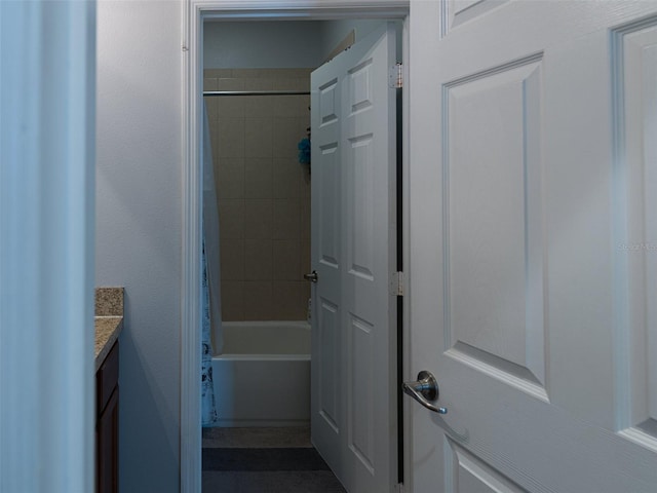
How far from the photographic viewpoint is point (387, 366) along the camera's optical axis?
2.23m

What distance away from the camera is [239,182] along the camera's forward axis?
4289 millimetres

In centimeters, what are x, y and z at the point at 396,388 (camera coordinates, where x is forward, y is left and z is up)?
(224, -26, -55)

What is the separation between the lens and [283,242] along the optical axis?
4312 millimetres

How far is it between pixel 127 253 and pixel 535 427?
1.56m

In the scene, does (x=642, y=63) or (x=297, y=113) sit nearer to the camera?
(x=642, y=63)

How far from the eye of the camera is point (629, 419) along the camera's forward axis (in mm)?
750

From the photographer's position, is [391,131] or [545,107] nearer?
[545,107]

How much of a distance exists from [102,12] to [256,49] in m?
2.33

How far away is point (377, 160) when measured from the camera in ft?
7.46

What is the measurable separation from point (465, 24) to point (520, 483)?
81 cm

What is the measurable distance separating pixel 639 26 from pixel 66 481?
79 centimetres

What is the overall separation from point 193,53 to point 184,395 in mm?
1196

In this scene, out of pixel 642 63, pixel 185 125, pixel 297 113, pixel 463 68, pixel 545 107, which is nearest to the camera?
pixel 642 63

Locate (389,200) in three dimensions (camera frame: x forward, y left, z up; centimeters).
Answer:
(220, -23, 17)

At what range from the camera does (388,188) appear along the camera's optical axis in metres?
2.20

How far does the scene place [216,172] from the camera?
4.29 m

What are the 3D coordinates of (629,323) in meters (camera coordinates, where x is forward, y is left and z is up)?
(0.75, -0.39, -0.10)

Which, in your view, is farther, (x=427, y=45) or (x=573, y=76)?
(x=427, y=45)

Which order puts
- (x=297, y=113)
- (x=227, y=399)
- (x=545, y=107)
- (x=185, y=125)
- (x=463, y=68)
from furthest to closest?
(x=297, y=113) → (x=227, y=399) → (x=185, y=125) → (x=463, y=68) → (x=545, y=107)

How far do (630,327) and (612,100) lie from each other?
11.7 inches

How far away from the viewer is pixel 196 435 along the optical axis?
2.09 meters

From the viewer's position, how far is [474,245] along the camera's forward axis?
106 cm
